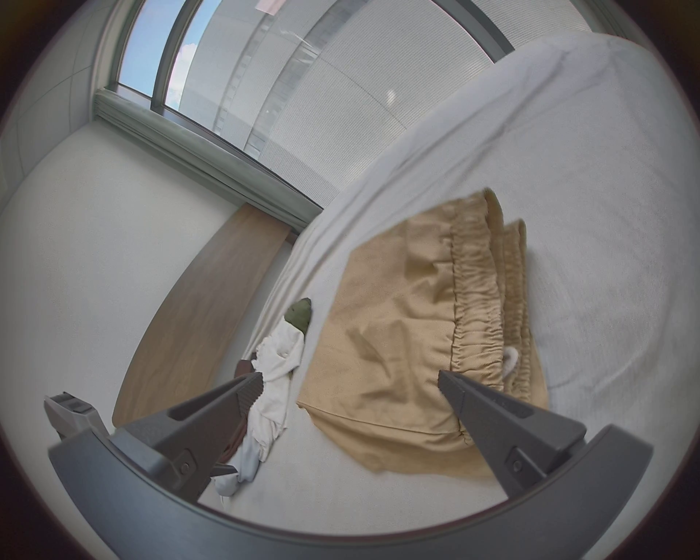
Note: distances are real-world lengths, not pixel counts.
How far would I have to move to get from the point at 279,170 to the point at 267,232 in a straight line? No need to be exact. Write numbers in words.
Forty-three centimetres
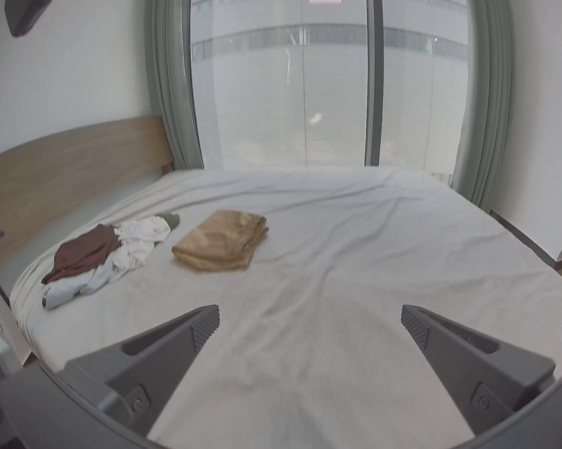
How far would I have to move to get from the point at 367,187 to the point at 238,64 in a straight line? No need to be exact. Write numbers in words.
One hundred thirty-two centimetres
